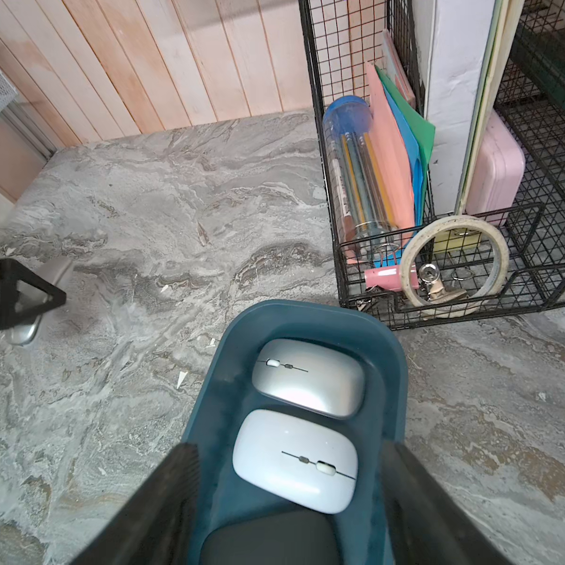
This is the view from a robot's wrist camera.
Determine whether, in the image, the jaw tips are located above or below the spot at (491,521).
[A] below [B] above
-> B
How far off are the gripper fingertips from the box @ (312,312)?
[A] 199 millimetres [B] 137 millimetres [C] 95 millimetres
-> A
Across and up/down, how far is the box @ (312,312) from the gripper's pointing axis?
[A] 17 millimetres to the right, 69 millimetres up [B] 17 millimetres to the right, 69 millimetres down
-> B
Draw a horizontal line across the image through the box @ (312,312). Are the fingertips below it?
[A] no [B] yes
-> B
